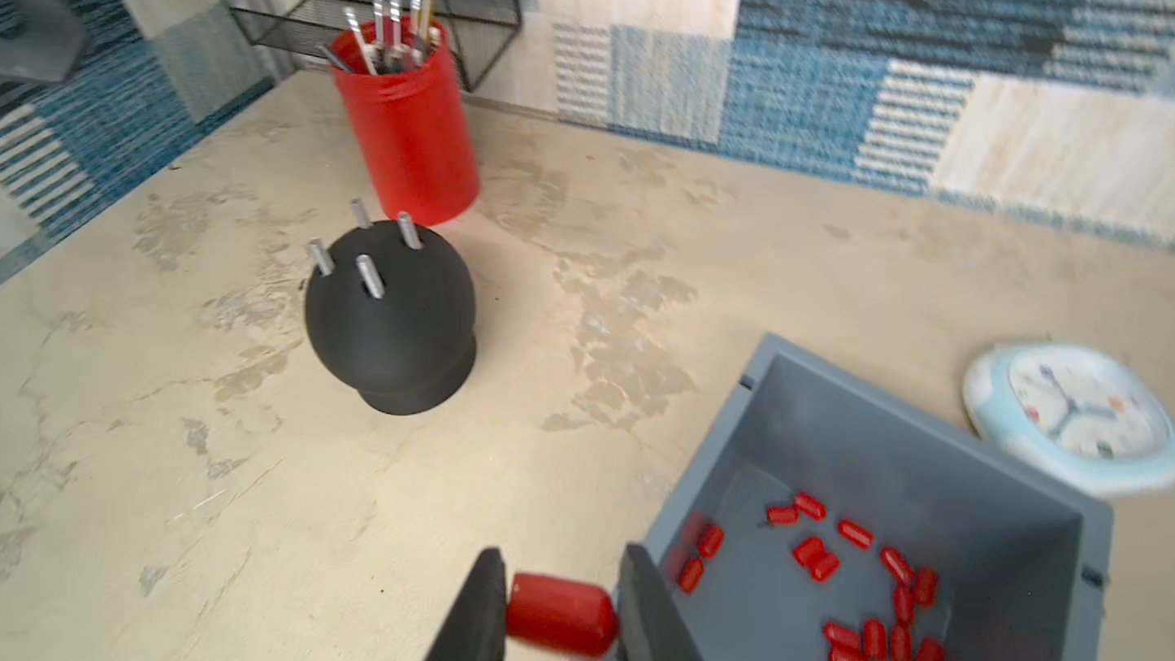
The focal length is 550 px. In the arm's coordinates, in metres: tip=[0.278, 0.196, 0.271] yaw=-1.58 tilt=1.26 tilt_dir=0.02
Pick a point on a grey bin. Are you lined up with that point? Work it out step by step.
Grey bin: pixel (808, 428)
Spot straight below the gripper: (568, 591)
Gap right in the picture ≈ 0.126 m
Gap up in the picture ≈ 0.135 m
Picture right, in the arm's axes = (cos(yaw), sin(yaw)) = (cos(-1.58), sin(-1.58)) = (-0.009, -1.000)
Picture up, in the arm's axes = (-sin(yaw), cos(yaw)) = (1.000, -0.009)
Move = gap right × picture right + gap up × picture up = 0.126 × (-0.009, -1.000) + 0.135 × (1.000, -0.009) = (0.134, -0.127) m
Target = tip + move = (0.278, 0.196) + (0.134, -0.127) = (0.412, 0.069) m
Distance to move = √(0.134² + (-0.127)²) = 0.185 m
Lined up (within 0.02 m)? 0.185 ≥ 0.02, so no
